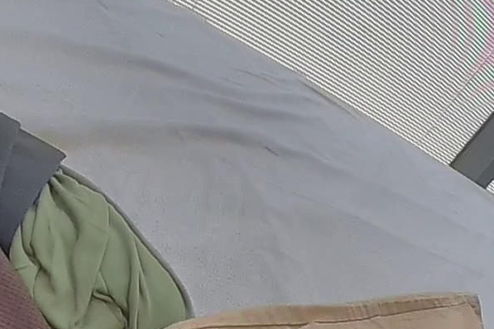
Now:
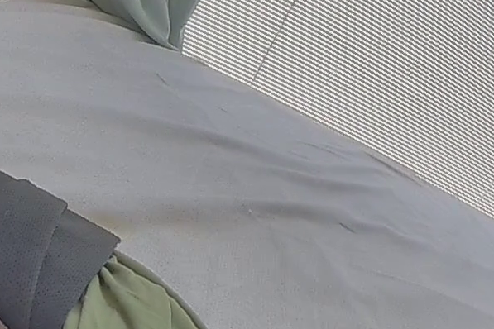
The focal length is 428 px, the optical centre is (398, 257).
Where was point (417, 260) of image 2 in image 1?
[338, 184]
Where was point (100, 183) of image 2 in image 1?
[47, 105]
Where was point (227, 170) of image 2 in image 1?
[163, 93]
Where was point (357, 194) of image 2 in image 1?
[289, 119]
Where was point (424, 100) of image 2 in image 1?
[367, 30]
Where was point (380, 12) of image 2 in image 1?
out of view
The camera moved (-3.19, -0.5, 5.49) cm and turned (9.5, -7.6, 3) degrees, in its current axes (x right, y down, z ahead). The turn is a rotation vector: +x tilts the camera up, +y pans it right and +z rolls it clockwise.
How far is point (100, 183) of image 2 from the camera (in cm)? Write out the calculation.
In image 1: (47, 105)
Lens distortion: too large to triangulate
Depth by eye ≈ 29.2 cm
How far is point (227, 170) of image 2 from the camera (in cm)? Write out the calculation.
In image 1: (163, 93)
Lens distortion: too large to triangulate
Depth by eye ≈ 45.4 cm
